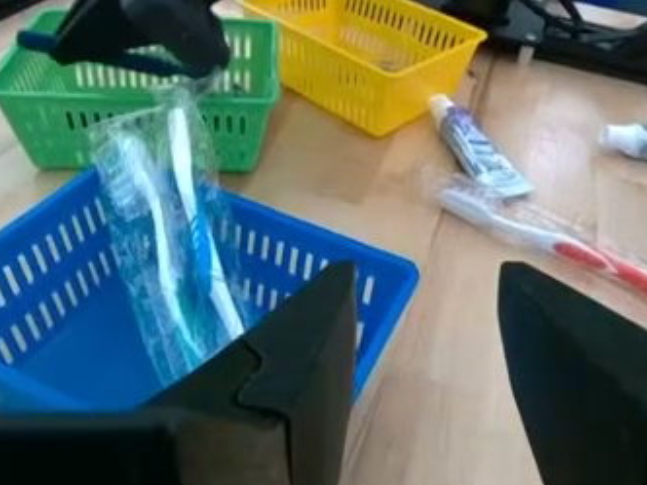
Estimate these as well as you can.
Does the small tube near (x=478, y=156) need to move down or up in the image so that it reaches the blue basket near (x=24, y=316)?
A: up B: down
B
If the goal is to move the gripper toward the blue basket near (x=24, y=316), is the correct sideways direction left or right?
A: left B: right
A
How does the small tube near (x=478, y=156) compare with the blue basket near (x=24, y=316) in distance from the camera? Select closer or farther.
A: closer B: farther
B
